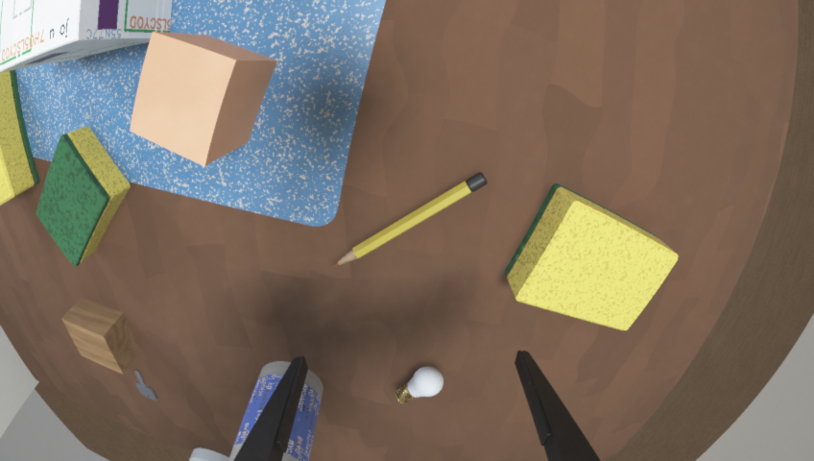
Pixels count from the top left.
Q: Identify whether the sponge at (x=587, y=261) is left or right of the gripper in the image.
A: right
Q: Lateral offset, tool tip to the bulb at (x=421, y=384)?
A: right: 1.0 centimetres
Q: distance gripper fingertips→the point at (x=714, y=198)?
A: 26.4 centimetres
